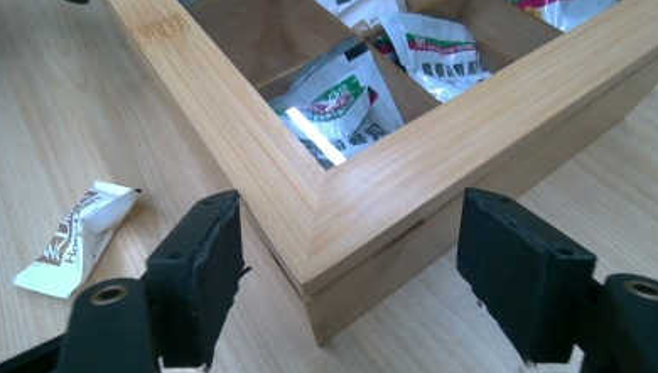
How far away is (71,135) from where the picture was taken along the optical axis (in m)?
0.234

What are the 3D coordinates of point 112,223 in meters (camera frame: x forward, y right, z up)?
(0.188, -0.113, -0.019)

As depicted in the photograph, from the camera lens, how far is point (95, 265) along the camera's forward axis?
0.186 meters

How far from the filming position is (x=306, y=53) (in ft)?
0.650

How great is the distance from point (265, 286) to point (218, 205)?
105 millimetres

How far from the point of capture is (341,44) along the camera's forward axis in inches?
5.93

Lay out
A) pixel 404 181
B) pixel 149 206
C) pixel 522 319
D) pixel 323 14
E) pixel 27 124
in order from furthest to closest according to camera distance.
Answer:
pixel 27 124
pixel 149 206
pixel 323 14
pixel 404 181
pixel 522 319

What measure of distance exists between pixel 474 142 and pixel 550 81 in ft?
0.132

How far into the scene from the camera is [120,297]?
0.060 metres

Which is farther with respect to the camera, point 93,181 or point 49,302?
point 93,181

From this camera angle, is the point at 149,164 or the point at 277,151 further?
the point at 149,164

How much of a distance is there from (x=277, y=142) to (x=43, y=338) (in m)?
0.157

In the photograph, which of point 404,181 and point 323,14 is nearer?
point 404,181

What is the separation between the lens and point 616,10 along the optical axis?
144 mm

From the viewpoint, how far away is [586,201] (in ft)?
0.650

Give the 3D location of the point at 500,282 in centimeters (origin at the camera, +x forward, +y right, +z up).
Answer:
(8.0, 3.7, -2.1)

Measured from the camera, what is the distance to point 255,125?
11.5 centimetres

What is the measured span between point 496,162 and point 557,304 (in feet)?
0.178

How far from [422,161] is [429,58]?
80 millimetres

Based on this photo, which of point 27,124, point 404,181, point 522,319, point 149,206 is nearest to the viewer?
point 522,319

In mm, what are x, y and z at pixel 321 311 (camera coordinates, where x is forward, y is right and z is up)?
(118, -3, -40)

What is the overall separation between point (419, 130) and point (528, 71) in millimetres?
49

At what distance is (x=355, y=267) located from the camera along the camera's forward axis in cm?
10.9
